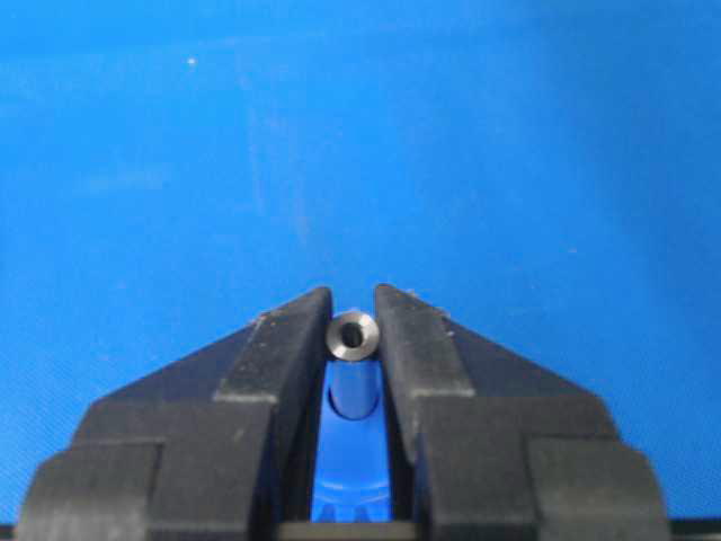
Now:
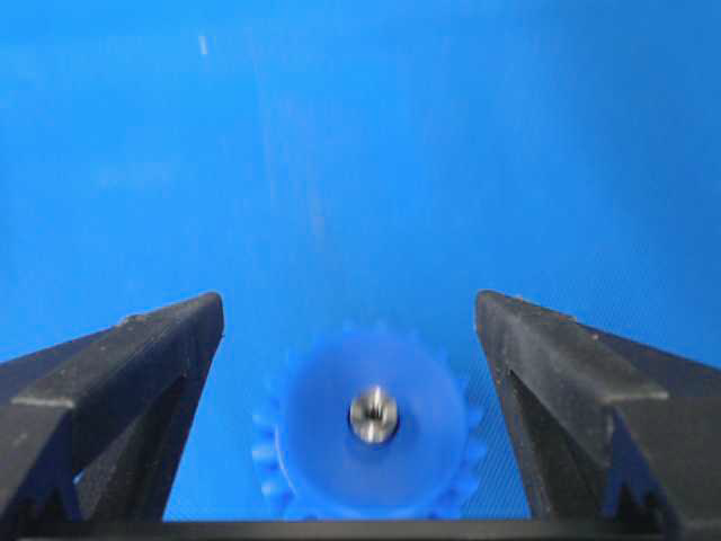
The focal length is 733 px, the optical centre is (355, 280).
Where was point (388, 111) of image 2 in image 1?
[369, 121]
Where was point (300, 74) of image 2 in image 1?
[284, 87]
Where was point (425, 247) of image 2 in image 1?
[406, 252]
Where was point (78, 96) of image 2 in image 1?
[67, 110]
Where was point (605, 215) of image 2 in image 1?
[581, 220]
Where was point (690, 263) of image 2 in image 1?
[663, 265]
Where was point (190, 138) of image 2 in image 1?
[177, 149]
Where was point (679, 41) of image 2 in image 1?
[652, 51]
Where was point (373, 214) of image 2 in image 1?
[355, 221]
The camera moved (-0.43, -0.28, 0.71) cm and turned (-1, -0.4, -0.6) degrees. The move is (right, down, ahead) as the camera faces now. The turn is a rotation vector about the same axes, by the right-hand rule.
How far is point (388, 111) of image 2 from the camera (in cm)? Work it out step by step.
Same point in image 1: (369, 121)
Lens distortion: small
Corrected for the turn = (369, 121) rotated by (1, 0.4, 0.6) degrees = (376, 108)
Shift in x = 376 - 388 = -12 px
Pixels from centre = 376 - 355 = 21 px
Depth = (focal length * move right - pixels from centre * move ahead) / shift = (733 * (-0.43) - 21 * 0.71) / (-12) = (-315.19 - 14.91) / (-12) = -330.1 / (-12) = 27.5 cm
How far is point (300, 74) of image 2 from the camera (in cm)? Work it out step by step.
Same point in image 1: (284, 87)
Lens distortion: small
Corrected for the turn = (284, 87) rotated by (1, 0.4, 0.6) degrees = (291, 73)
Shift in x = 291 - 300 = -9 px, too small to triangulate
Estimated depth ~ 28.7 cm
